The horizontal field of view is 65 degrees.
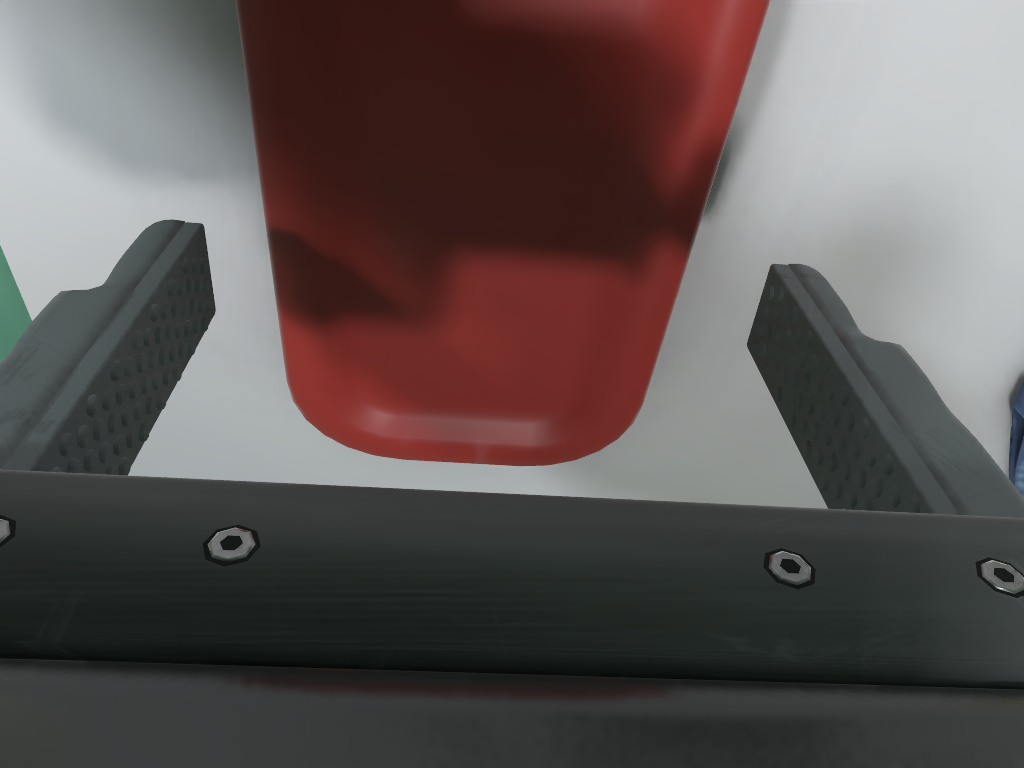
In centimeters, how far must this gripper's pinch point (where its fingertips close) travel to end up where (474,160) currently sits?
3.0

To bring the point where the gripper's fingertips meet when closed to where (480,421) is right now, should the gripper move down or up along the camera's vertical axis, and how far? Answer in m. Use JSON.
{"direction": "down", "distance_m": 0.030}

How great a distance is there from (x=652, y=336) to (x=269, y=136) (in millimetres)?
101

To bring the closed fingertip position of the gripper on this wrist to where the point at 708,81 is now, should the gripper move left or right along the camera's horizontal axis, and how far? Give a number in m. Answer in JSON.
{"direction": "right", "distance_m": 0.042}

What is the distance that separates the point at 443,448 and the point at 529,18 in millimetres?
122

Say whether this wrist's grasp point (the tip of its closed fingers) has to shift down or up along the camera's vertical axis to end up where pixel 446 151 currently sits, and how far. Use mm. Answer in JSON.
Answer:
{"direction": "up", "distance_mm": 30}

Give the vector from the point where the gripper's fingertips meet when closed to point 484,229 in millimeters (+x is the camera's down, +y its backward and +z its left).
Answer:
(-16, -21, 2)

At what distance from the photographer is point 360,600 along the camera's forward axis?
0.218 ft

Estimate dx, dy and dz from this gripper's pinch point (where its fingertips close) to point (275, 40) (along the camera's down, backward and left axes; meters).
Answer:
(-0.044, 0.013, 0.040)

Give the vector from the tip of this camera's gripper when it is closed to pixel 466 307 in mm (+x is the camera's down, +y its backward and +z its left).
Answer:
(1, -38, 7)

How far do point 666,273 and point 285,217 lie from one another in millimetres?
88

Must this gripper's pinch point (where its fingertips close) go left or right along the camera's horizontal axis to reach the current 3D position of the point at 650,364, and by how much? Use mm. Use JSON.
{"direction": "right", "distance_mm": 40}

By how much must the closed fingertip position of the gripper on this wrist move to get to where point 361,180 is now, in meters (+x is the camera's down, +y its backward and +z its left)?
(-0.025, -0.012, 0.029)

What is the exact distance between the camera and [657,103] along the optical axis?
163 mm

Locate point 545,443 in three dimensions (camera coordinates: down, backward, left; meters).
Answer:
(0.017, -0.232, -0.010)

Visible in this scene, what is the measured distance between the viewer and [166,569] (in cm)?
6.7

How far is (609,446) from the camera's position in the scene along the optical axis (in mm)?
274

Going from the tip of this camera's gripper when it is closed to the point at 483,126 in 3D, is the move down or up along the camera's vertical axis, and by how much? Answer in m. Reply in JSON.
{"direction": "up", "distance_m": 0.034}

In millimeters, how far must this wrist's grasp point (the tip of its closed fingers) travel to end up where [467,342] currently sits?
47

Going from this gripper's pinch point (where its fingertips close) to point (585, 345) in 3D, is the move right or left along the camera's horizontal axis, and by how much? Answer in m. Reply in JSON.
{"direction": "right", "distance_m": 0.023}
